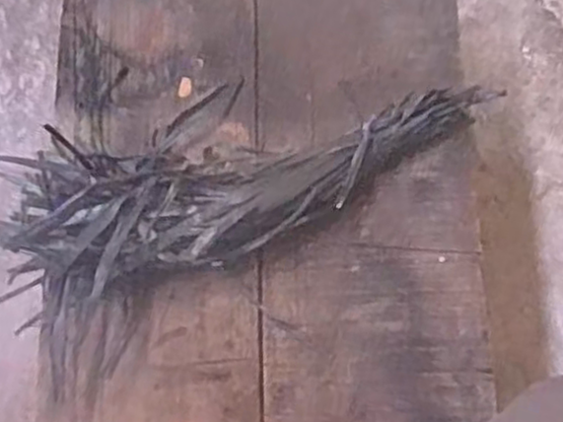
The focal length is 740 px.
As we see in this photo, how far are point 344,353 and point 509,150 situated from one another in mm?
719

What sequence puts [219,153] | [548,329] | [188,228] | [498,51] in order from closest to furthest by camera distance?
[188,228] < [219,153] < [548,329] < [498,51]

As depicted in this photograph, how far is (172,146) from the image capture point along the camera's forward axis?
25.17 inches

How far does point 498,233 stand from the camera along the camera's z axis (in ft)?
3.756

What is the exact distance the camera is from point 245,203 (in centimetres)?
56.8

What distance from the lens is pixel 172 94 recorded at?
2.147ft

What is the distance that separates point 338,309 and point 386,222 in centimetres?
8.3

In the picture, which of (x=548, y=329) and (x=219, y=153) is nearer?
(x=219, y=153)

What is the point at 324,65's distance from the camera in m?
0.656

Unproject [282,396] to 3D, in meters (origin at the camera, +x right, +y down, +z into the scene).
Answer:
(0.001, 0.149, 0.590)

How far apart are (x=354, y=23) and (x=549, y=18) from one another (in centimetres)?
67.9

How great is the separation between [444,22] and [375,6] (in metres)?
0.064

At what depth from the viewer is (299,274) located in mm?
606

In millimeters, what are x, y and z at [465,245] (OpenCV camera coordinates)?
(151, 28, 600)

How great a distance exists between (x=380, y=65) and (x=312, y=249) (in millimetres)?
177

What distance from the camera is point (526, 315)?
1124 millimetres

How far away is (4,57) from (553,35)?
3.034ft

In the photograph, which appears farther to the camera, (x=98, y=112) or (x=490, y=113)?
(x=490, y=113)

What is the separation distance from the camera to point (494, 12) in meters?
1.246

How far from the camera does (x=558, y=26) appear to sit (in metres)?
1.204

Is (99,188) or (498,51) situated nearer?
(99,188)

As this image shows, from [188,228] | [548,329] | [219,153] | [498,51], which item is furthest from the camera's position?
[498,51]

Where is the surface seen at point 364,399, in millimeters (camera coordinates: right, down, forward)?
(66, 150, 586)
